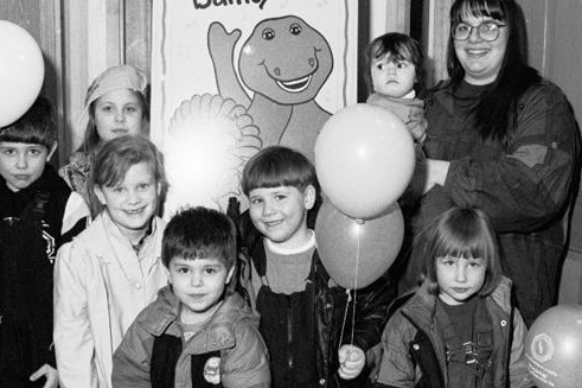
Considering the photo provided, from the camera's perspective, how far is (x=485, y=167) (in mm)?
2037

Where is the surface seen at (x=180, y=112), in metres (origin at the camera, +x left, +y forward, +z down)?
(0.36, 2.57, -0.27)

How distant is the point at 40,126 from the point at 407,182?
103 centimetres

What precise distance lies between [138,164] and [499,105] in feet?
3.18

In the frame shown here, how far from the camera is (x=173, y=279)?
70.8 inches

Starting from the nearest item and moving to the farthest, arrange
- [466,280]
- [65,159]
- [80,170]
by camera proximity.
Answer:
[466,280], [80,170], [65,159]

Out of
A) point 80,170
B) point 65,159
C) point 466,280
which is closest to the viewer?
point 466,280

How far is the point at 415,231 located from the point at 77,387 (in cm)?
98

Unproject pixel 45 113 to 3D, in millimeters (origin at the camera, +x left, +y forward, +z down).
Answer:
(689, 2179, -226)

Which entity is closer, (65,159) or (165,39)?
(165,39)

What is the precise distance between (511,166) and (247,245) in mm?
706

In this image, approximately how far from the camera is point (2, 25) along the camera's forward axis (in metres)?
2.07

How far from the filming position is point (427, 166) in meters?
2.10

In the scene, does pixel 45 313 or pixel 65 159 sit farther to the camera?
pixel 65 159

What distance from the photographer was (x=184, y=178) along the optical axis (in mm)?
2503

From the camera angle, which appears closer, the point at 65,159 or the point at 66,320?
the point at 66,320

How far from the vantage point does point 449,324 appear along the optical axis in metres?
1.86

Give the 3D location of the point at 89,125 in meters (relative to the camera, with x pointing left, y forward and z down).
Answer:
(0.62, 2.40, -0.21)

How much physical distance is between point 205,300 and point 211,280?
0.05 m

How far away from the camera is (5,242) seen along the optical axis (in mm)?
2126

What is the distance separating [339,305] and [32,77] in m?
1.01

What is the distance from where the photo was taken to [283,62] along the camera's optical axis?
2614 mm

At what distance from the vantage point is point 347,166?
5.69ft
